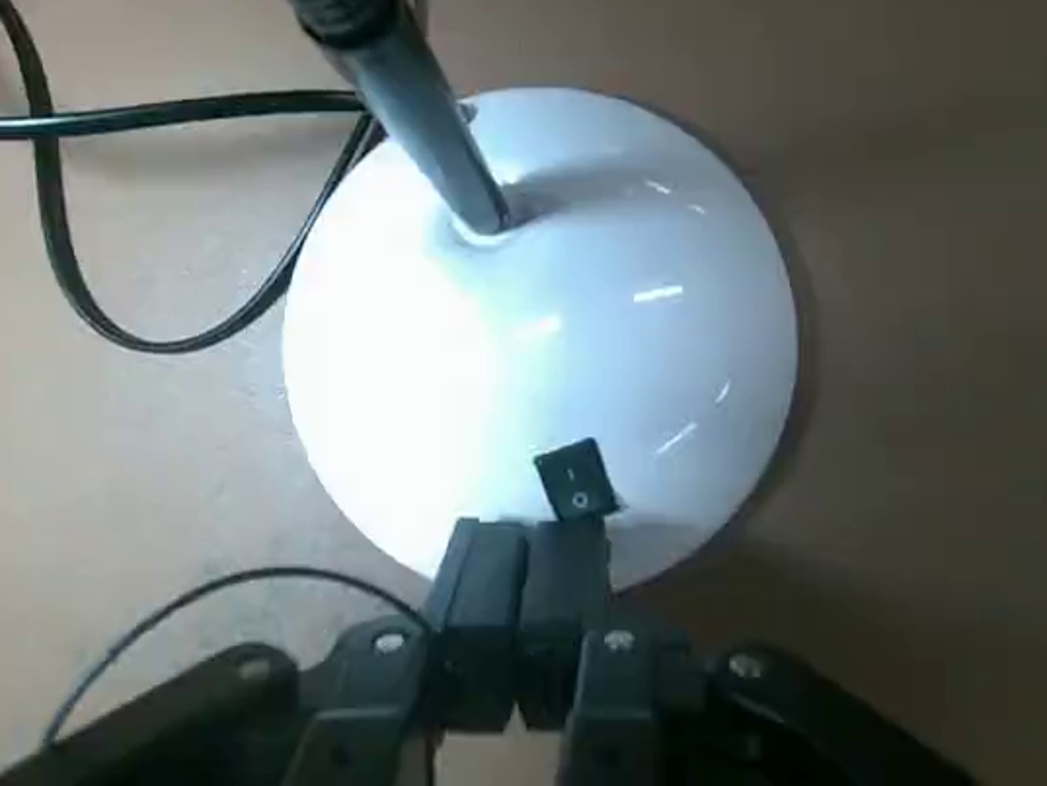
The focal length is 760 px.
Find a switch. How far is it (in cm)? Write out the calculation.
Location: (574, 482)
Edges: (546, 494), (605, 473)
Apparent size = √((605 - 546)² + (494 - 473)²) = 63 px
Real size ≈ 1.5 cm
Distance from the camera = focal length · real size / apparent size = 760 · 1.5 / 63 = 18.1 cm
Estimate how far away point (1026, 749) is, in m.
0.199
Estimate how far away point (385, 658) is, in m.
0.096
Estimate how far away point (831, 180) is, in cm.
21.0
